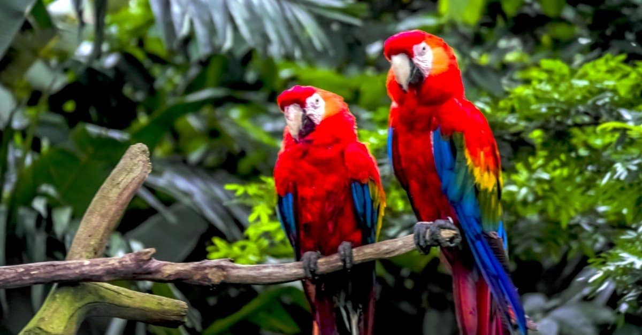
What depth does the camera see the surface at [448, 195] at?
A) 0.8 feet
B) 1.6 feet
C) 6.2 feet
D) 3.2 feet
C
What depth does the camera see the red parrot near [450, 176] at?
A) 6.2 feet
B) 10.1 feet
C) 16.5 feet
A
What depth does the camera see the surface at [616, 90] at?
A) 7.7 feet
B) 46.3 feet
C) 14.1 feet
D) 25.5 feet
A
